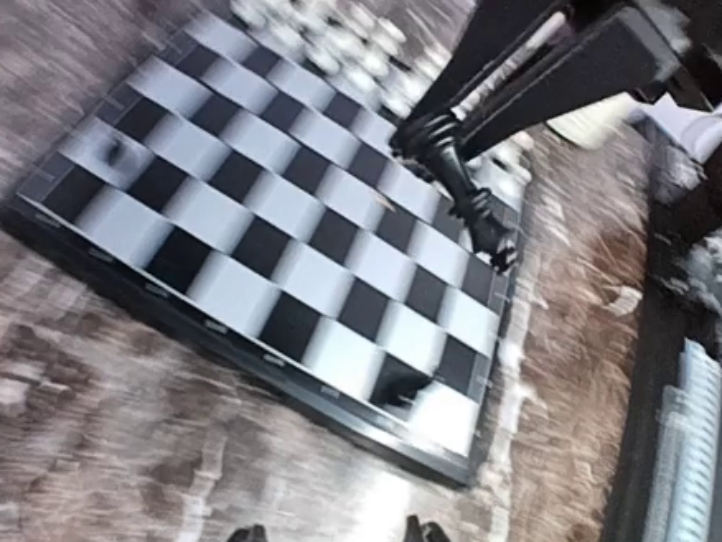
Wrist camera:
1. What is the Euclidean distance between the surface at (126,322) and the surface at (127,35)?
20.1cm.
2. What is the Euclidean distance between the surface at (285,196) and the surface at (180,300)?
8.9cm.
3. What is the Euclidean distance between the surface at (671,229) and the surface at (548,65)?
47.5cm.
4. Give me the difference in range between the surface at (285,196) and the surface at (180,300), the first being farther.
5.6cm.
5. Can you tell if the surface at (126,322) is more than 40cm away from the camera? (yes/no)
No.
